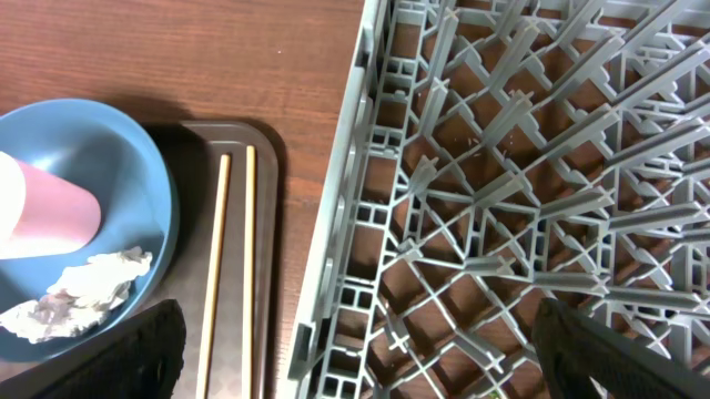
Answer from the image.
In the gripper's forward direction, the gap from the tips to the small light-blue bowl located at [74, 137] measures 24 centimetres.
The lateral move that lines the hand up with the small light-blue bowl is 25 centimetres to the left.
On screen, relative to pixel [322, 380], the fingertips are higher.
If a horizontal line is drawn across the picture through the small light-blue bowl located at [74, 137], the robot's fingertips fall below it.
